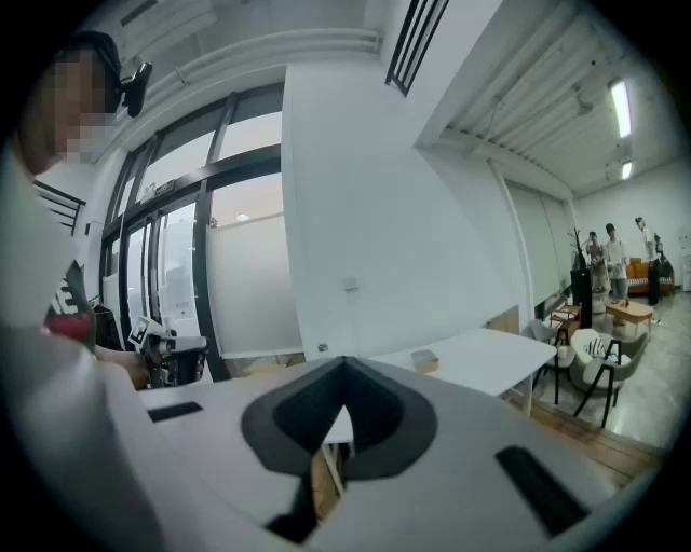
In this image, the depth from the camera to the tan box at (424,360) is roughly 67.1 centimeters.
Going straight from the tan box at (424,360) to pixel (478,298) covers 91.2 centimeters.
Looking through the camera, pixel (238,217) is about 134.6 centimeters away.
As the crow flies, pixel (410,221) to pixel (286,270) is 105.7 centimeters.
